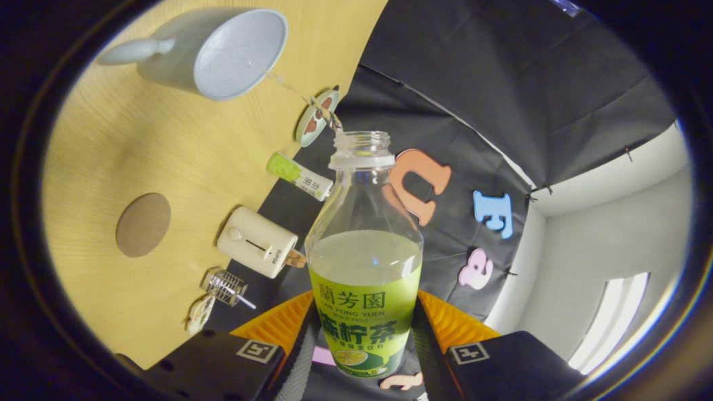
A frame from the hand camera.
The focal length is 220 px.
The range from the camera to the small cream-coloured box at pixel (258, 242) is 452 mm.
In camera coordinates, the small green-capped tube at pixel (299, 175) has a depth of 531 mm.
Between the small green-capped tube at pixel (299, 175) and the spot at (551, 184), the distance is 1508 mm.
